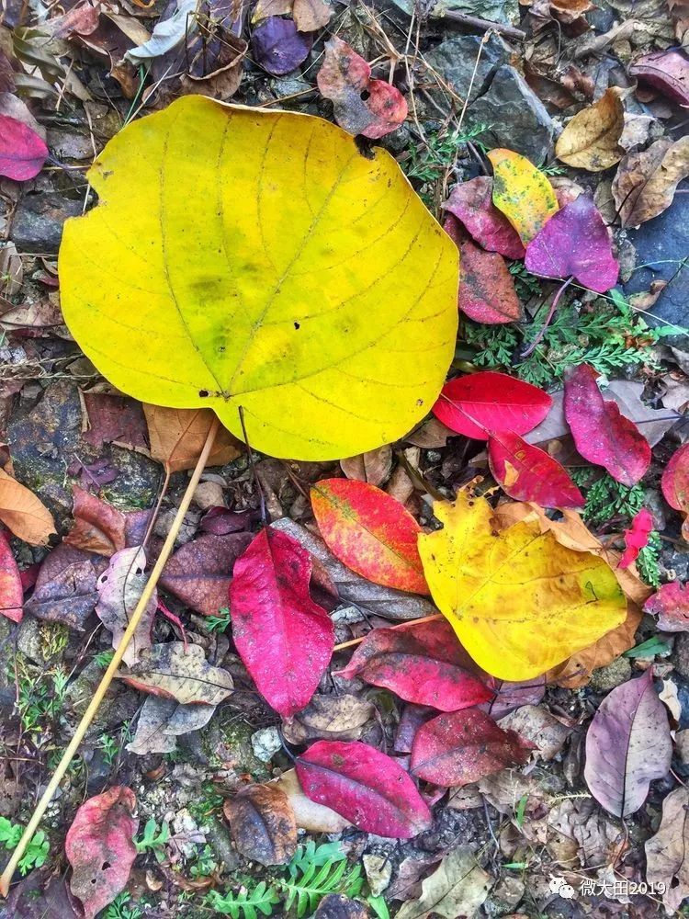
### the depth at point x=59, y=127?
301 millimeters

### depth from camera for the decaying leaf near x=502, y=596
295 millimeters

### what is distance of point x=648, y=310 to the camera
312 millimeters

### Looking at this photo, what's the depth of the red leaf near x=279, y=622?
292 millimeters

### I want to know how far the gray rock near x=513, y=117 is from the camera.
302 millimeters

